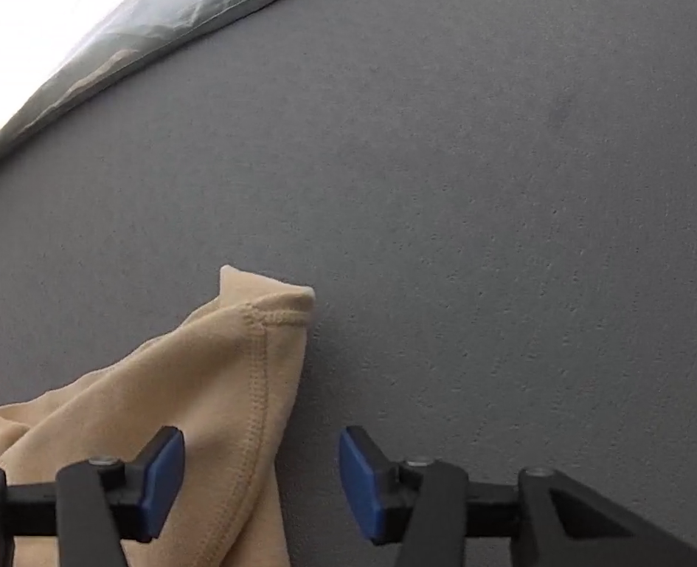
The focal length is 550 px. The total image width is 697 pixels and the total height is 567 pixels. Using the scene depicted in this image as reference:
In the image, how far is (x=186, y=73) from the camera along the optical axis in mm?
318

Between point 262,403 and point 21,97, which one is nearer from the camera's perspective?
point 262,403

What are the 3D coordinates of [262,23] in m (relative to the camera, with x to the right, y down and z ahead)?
(-0.050, -0.166, 0.322)

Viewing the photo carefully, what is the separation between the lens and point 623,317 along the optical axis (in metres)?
0.171

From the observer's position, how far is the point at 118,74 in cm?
33.8

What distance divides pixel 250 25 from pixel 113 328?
21.4 cm

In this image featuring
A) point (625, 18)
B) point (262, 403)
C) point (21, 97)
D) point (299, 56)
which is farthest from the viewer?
point (21, 97)

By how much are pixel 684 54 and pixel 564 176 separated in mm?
108

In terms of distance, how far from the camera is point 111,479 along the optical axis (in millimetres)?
88

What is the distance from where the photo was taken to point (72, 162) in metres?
0.311

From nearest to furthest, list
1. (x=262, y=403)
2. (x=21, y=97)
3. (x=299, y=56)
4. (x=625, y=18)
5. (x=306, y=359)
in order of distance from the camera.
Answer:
1. (x=262, y=403)
2. (x=306, y=359)
3. (x=625, y=18)
4. (x=299, y=56)
5. (x=21, y=97)

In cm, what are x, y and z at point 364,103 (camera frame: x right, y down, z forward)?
(0.9, -8.6, 25.6)

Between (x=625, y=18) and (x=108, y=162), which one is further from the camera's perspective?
(x=108, y=162)

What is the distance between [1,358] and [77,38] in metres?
0.219

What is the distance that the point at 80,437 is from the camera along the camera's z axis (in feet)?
0.489

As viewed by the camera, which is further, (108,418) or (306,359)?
(306,359)

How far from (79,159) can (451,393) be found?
10.54 inches

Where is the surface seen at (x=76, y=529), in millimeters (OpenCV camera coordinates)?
(-37, 35, 64)

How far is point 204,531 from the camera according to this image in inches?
5.35

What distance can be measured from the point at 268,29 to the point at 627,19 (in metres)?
0.212

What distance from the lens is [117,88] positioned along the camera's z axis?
0.339m

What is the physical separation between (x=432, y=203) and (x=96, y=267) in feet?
0.544

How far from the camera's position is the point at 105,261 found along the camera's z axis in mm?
256
